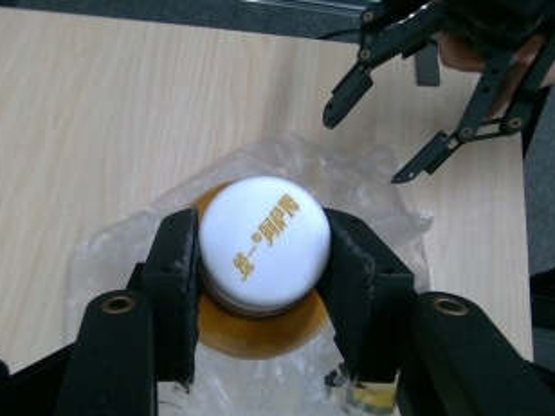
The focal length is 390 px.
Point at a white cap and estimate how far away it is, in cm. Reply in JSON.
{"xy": [263, 229], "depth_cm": 9.1}
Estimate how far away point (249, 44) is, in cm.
39.1
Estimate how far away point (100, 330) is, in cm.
6.3
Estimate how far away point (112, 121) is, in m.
0.373
